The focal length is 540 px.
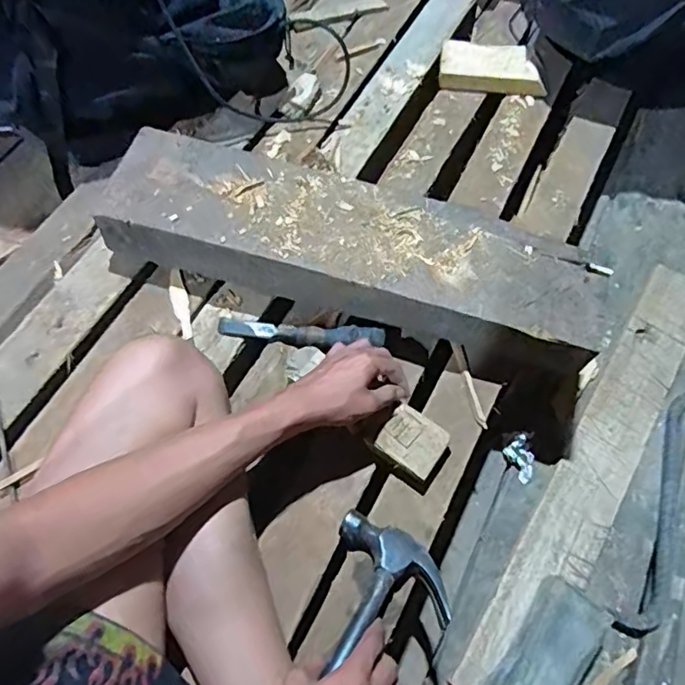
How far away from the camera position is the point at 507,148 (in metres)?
0.792

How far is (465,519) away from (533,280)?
30.3 cm

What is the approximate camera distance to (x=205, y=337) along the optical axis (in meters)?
0.638

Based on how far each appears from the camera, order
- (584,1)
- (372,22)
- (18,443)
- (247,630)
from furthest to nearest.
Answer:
(372,22) > (584,1) > (18,443) > (247,630)

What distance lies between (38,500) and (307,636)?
0.269 meters

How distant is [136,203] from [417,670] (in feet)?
1.972

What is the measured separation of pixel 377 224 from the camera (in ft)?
2.003

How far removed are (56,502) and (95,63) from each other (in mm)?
515

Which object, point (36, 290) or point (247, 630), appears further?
point (36, 290)

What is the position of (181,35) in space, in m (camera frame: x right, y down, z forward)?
(-0.194, -0.370, 0.654)

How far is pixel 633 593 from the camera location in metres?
0.635

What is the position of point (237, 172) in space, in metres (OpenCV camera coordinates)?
(-0.123, -0.199, 0.634)

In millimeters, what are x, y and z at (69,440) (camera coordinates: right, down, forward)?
(-231, 83, 459)

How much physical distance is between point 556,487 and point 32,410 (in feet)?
2.003

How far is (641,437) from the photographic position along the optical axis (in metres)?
0.705

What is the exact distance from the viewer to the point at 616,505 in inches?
26.14

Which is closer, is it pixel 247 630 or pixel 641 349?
pixel 247 630

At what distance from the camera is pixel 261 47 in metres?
0.727

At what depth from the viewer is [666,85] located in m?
0.882

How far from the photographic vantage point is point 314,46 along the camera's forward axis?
2.854 feet

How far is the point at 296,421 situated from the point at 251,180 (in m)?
0.302

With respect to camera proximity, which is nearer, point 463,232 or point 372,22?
point 463,232

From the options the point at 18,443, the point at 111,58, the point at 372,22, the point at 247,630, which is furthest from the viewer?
the point at 372,22
